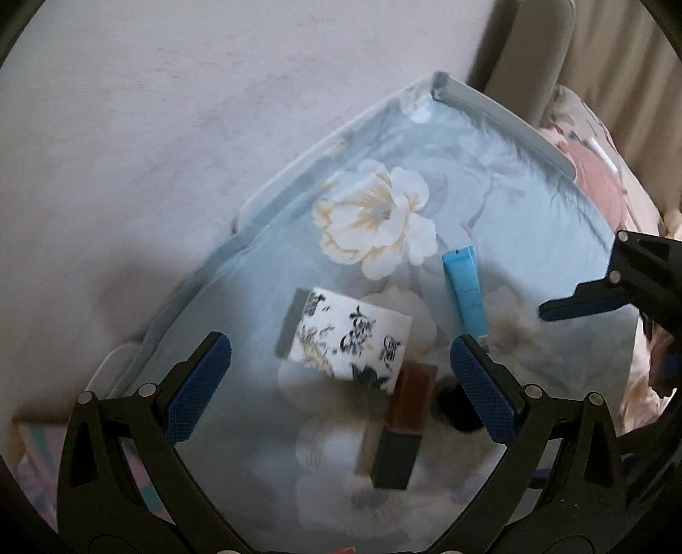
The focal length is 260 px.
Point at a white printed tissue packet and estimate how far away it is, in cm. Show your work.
Position in the image: (351, 339)
Opposite edges: (338, 379), (362, 301)
Size in pixels = √((362 - 338)² + (379 - 301)²) = 82 px
Physical size ≈ 5.0 cm
Depth = focal length × physical size / size in pixels = 260 × 5.0 / 82 = 15.9 cm
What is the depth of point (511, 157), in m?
0.228
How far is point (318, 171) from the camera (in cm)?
18.7
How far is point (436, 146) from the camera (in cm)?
22.9
